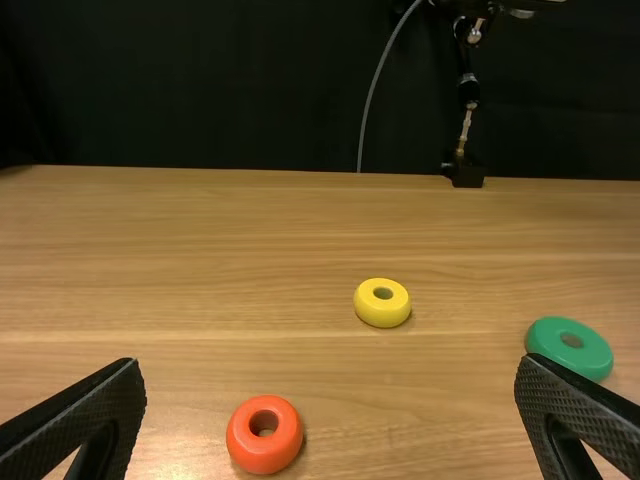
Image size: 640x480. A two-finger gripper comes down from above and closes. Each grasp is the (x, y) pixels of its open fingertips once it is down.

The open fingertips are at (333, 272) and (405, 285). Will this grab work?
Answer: No

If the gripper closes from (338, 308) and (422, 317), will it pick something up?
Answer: Yes

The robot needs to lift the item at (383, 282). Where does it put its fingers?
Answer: [[340, 301], [421, 317]]

